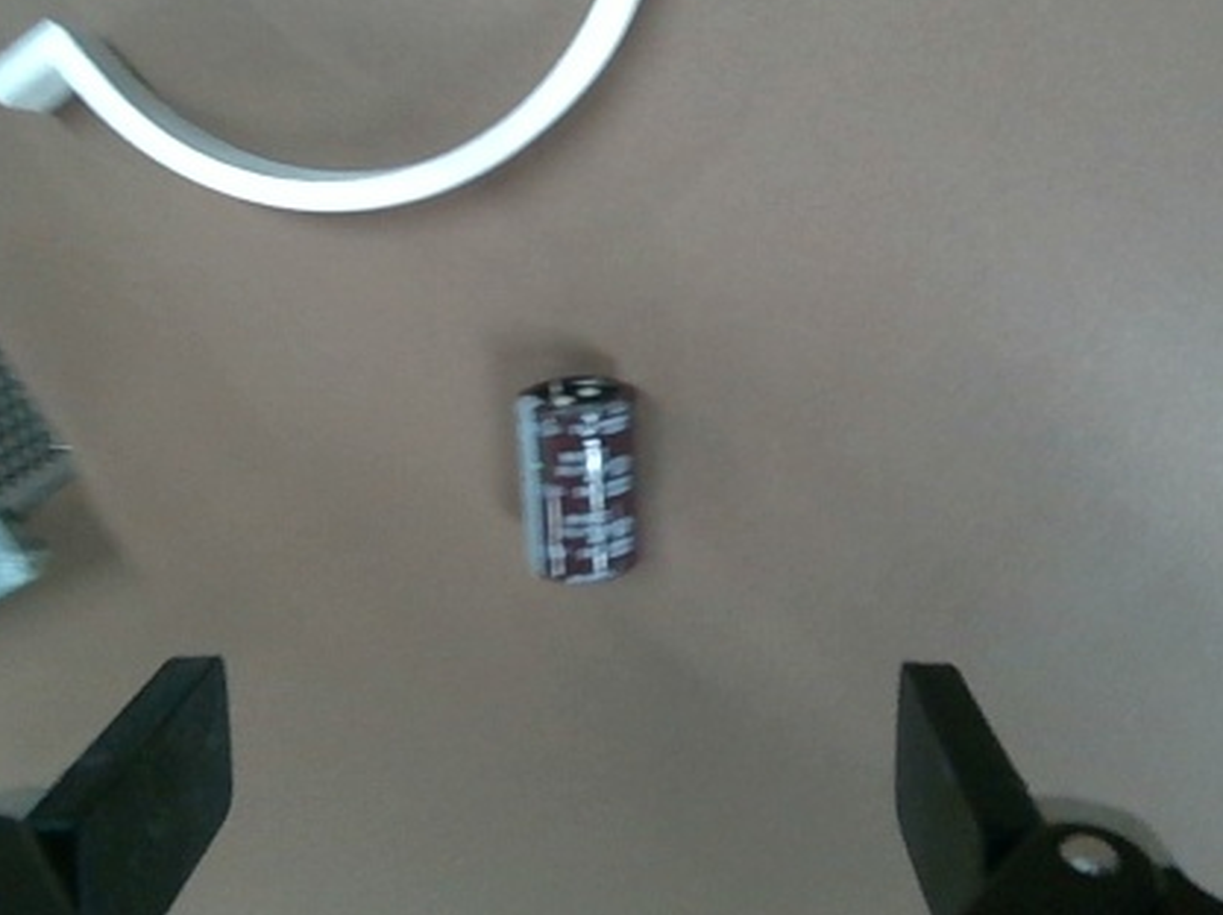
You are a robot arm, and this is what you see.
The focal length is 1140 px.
Does the capacitor at (576, 426) stretch wider than 50 mm?
A. No
B. Yes
A.
What's the physical length of the capacitor at (576, 426)?
A. 13 mm
B. 26 mm
C. 52 mm
D. 6 mm
C.
